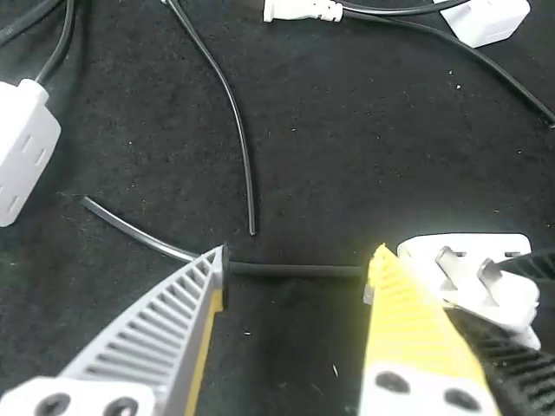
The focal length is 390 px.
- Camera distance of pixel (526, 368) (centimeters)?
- 9.7 centimeters
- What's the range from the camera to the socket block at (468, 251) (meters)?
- 0.153 meters
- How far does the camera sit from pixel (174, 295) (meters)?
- 0.098 meters
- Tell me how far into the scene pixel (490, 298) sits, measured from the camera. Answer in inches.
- 4.3 inches
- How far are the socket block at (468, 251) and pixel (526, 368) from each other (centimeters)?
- 6.2 centimeters
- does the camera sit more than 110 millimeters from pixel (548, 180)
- Yes
